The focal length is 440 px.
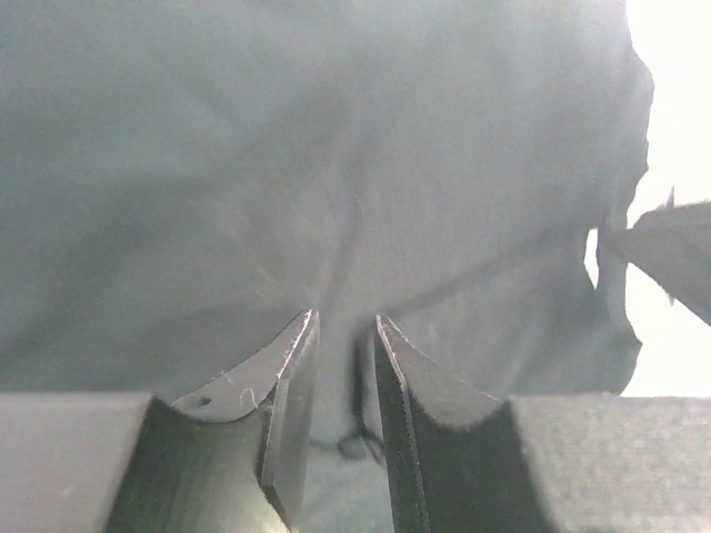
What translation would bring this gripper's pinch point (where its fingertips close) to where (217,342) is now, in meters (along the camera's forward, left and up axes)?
(0.042, 0.056, -0.014)

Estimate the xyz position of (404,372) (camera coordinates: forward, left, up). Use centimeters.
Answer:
(9.2, -1.2, -2.2)

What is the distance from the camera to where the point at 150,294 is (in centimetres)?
17.6

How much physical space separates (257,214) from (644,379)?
1.162ft

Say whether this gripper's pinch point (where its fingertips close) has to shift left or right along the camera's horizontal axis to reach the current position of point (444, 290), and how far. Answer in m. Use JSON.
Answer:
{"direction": "right", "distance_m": 0.057}

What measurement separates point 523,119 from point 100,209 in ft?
0.752

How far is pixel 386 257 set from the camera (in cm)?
22.5

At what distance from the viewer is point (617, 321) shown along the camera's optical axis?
13.00 inches

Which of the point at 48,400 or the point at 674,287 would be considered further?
the point at 674,287

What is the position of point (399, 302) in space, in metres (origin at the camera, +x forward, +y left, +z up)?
(0.233, -0.028, -0.017)

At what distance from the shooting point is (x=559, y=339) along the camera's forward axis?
301mm

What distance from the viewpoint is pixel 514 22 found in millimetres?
244

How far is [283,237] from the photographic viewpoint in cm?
19.9

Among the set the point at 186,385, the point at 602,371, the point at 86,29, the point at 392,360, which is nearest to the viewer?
the point at 392,360

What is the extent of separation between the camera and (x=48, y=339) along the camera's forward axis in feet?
0.531

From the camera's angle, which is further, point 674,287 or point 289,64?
point 674,287

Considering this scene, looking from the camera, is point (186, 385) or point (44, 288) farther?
point (186, 385)

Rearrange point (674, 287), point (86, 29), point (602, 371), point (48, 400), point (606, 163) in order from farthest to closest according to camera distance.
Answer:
1. point (602, 371)
2. point (606, 163)
3. point (674, 287)
4. point (86, 29)
5. point (48, 400)

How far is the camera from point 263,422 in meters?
0.067

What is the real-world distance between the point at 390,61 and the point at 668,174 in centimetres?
26.1

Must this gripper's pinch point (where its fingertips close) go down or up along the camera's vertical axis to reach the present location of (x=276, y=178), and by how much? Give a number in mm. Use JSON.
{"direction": "up", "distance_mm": 59}

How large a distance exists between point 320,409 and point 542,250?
0.173 meters

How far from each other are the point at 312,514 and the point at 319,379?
0.075 meters

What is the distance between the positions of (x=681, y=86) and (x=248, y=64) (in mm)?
333

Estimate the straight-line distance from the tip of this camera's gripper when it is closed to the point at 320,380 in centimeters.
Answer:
7.9

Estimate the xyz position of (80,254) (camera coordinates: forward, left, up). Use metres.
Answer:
(0.163, 0.100, 0.006)

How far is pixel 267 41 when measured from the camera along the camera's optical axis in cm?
18.4
